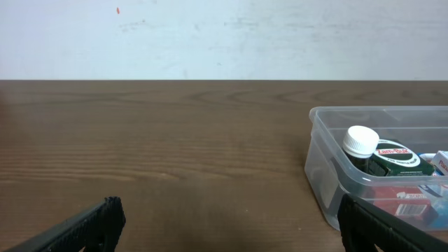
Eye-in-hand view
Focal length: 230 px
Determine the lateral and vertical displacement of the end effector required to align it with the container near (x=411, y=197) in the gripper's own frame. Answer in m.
0.184m to the right; 0.088m down
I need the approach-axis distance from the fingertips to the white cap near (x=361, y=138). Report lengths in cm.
12.6cm
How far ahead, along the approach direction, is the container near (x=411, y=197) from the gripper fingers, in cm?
9.9cm
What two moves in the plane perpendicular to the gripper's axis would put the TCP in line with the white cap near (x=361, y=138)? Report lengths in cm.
13.5cm to the right; 3.8cm down
